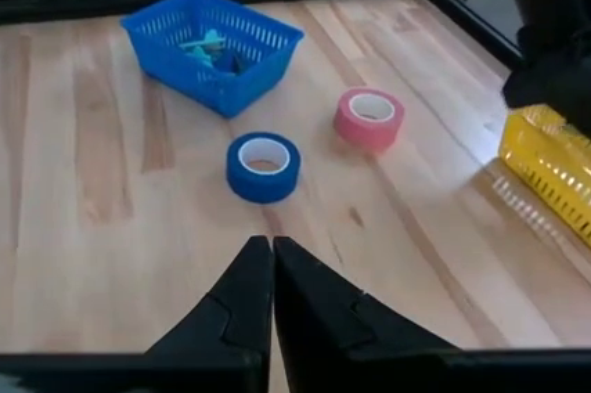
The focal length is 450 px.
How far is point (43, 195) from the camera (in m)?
0.36
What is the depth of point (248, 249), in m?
0.10
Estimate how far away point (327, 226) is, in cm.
35.7
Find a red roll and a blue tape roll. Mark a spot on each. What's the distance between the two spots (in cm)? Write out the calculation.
Red roll: at (370, 112), depth ≈ 44.3 cm
Blue tape roll: at (262, 186), depth ≈ 35.7 cm
Difference across the image ≈ 13.2 cm
Depth difference = 44.3 - 35.7 = 8.6 cm
Straight-line distance = √(difference across the image² + depth difference²) = √(13.2² + 8.6²) = 15.8 cm
